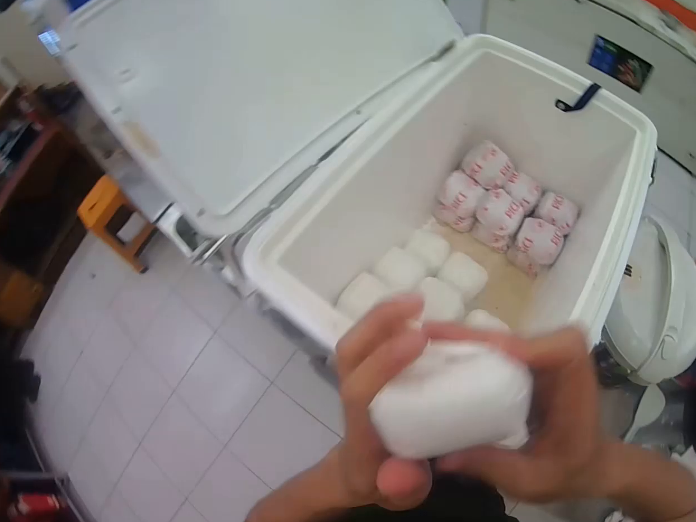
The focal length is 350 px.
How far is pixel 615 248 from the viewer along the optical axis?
0.858 feet

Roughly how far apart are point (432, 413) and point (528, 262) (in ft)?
1.623

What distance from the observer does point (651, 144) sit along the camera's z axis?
0.293m

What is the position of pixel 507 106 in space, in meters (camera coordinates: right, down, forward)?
(0.257, -0.256, 0.479)

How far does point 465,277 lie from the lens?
21.02 inches

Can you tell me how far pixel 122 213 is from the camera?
1754 millimetres

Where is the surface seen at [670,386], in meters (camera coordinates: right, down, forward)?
(0.662, 0.250, 0.433)

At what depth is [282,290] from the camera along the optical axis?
0.955ft

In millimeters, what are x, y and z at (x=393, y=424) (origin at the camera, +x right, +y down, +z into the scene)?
(18, 66, 128)

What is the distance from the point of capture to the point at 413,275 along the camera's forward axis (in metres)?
0.511

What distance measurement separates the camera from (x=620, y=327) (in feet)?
1.133

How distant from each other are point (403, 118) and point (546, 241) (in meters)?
0.315

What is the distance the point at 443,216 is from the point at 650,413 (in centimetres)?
59.7

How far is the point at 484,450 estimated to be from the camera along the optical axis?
0.132 metres

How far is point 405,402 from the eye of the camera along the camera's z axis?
0.127 metres
